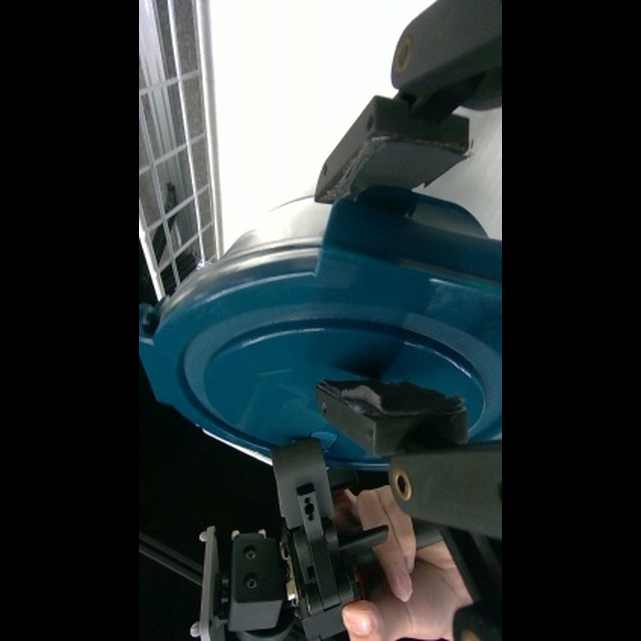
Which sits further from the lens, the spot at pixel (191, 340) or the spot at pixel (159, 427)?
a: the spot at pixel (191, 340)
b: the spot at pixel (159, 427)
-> b: the spot at pixel (159, 427)
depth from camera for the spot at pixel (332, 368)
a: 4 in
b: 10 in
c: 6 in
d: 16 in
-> a: 4 in
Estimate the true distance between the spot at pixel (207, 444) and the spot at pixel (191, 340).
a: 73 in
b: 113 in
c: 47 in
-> c: 47 in
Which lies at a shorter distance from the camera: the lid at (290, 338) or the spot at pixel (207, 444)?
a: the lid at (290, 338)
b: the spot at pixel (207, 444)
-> a: the lid at (290, 338)
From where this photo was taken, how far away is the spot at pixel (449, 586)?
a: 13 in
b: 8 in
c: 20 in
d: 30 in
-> b: 8 in
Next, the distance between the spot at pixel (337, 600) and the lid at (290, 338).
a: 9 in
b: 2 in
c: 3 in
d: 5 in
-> d: 5 in
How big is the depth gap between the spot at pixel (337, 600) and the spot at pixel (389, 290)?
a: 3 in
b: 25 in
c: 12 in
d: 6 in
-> a: 3 in
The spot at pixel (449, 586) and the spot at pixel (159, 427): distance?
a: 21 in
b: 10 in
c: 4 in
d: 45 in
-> d: 45 in
